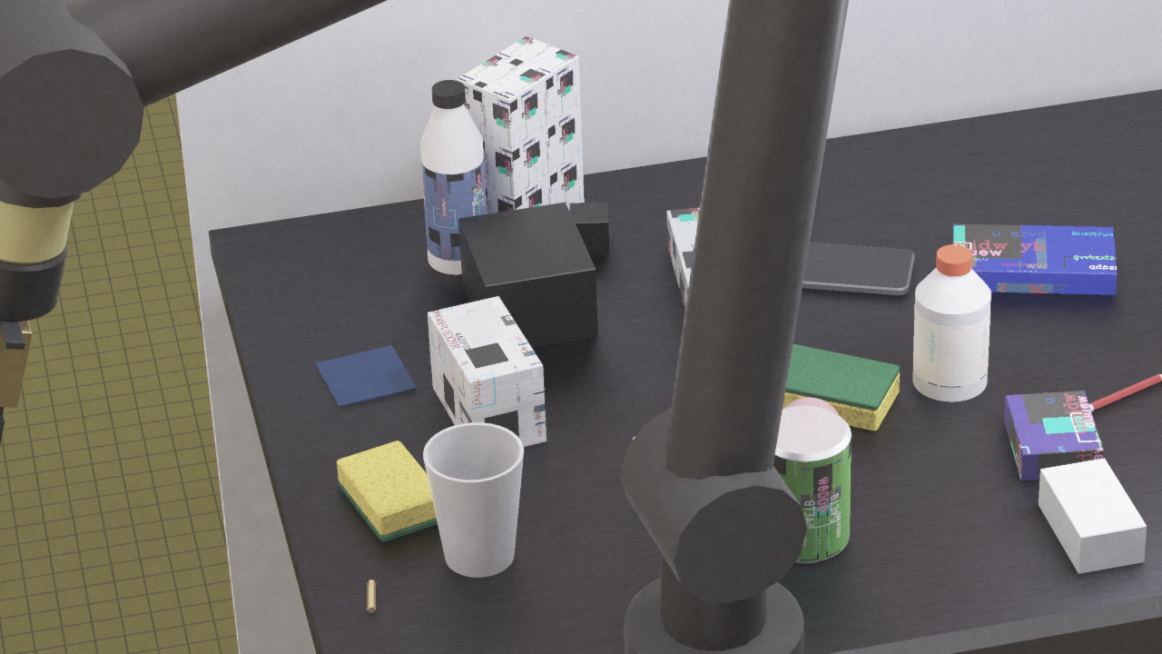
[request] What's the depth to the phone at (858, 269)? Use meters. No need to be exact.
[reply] 3.1 m
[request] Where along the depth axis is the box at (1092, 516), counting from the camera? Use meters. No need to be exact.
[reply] 2.7 m
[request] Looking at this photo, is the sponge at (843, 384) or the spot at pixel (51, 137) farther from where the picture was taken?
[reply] The sponge at (843, 384)
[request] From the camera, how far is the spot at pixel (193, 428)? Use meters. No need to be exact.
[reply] 4.6 m
